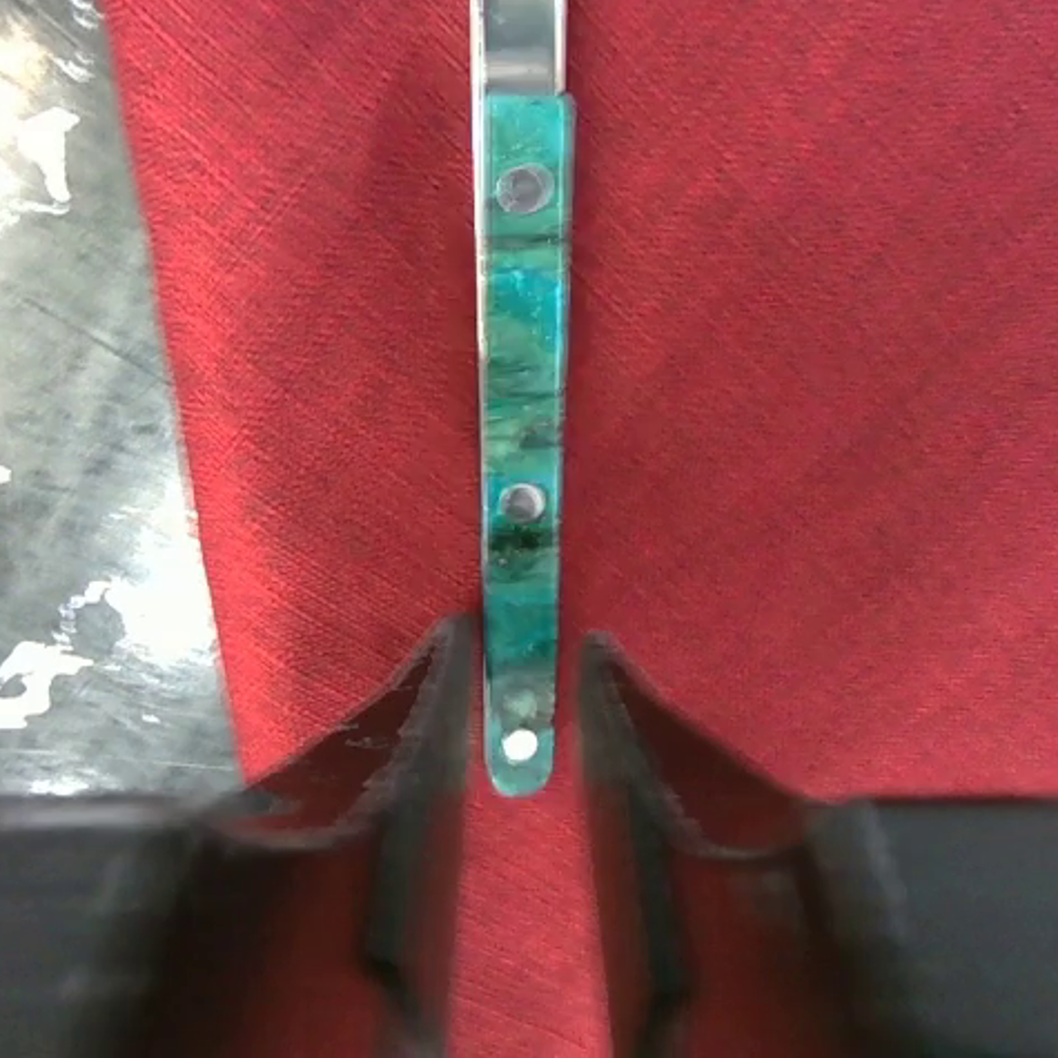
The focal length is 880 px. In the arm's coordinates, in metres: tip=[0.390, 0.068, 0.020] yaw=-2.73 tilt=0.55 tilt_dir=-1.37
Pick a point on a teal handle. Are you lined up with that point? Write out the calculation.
Teal handle: at (526, 143)
Going straight down, the gripper lands at: (517, 646)
Error right in the image ≈ 0.001 m
Error up in the image ≈ 0.078 m
Image right, in the arm's axes = (cos(yaw), sin(yaw)) = (cos(-2.73), sin(-2.73)) = (-0.916, -0.400)
Image up, in the arm's axes = (-sin(yaw), cos(yaw)) = (0.400, -0.916)
Move = error right · image right + error up · image up = 0.001 · (-0.916, -0.400) + 0.078 · (0.400, -0.916) = (0.030, -0.072) m
Goal = tip + move = (0.390, 0.068) + (0.030, -0.072) = (0.420, -0.004) m
Length of the move = √(0.030² + (-0.072)²) = 0.078 m
Lined up (within 0.02 m)? 0.078 ≥ 0.02, so no
